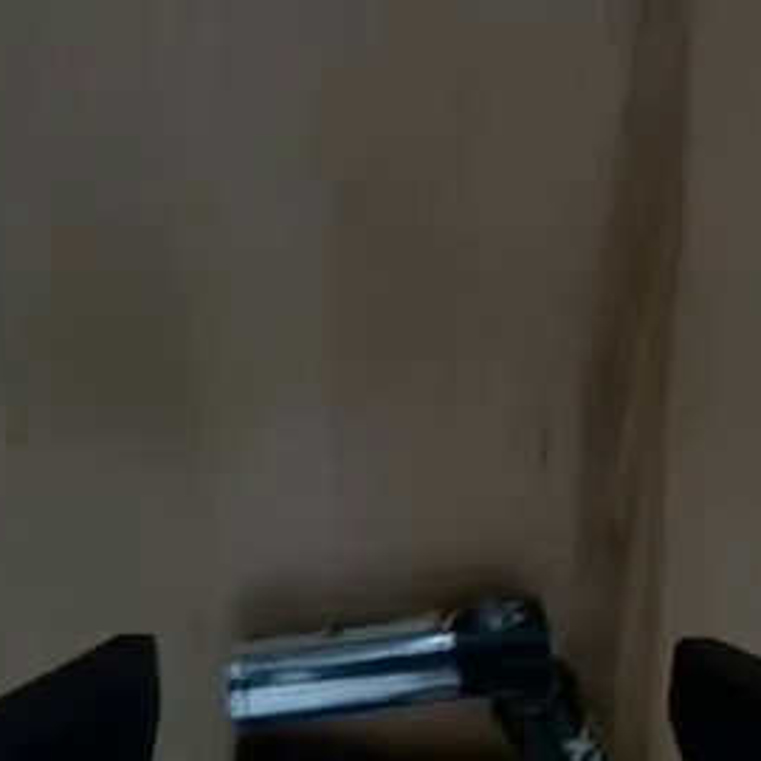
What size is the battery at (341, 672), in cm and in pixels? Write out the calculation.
Physical size ≈ 4.7 cm
Edges: (225, 693), (547, 636)
Apparent size = √((547 - 225)² + (693 - 636)²) = 327 px
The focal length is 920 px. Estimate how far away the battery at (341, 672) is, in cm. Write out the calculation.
Depth = focal length · physical size / apparent size = 920 · 4.7 / 327 = 13.2 cm
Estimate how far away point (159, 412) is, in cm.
12.7
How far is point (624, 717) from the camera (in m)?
0.147
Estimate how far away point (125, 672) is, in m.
0.091
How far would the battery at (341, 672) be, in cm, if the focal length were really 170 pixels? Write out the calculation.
Depth = focal length · physical size / apparent size = 170 · 4.7 / 327 = 2.4 cm
